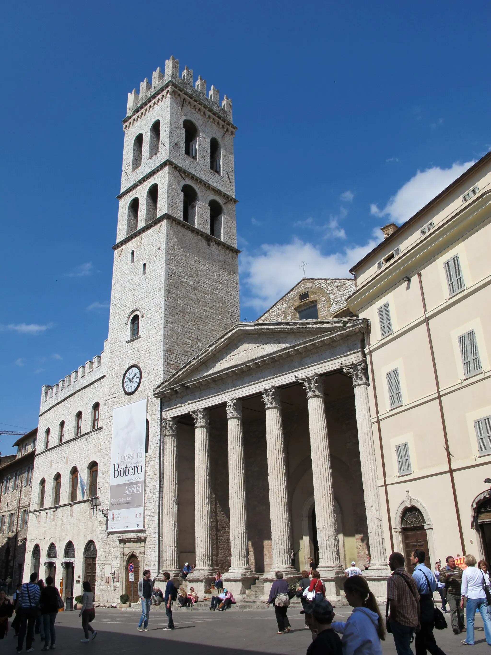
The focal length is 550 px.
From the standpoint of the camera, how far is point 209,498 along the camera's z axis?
77.2 feet

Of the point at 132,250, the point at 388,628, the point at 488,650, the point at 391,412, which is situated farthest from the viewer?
the point at 132,250

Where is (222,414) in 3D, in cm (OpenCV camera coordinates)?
(-112, 430, 2727)

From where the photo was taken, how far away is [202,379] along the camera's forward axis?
959 inches

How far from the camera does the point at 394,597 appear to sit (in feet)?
18.8

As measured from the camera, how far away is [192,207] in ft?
107

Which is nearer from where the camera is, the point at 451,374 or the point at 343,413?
the point at 451,374

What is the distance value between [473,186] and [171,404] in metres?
16.2

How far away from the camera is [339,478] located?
2398cm

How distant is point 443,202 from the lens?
17.1 meters

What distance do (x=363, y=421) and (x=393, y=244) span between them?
625cm

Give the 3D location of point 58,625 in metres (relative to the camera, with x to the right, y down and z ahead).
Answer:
(-6.09, 9.69, 17.88)

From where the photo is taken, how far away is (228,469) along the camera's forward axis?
89.0 ft

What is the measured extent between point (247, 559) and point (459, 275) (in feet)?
44.0

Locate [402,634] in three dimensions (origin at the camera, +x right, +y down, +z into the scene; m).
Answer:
(1.61, 3.15, 5.64)

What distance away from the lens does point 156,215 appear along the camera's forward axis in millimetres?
32125

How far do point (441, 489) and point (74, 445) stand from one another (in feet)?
80.9

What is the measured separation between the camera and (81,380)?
3509 centimetres

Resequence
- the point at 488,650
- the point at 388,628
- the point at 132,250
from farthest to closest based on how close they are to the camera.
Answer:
1. the point at 132,250
2. the point at 488,650
3. the point at 388,628

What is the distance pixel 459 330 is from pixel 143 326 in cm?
1751

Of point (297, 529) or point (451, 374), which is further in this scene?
point (297, 529)

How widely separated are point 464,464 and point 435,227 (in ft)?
22.6
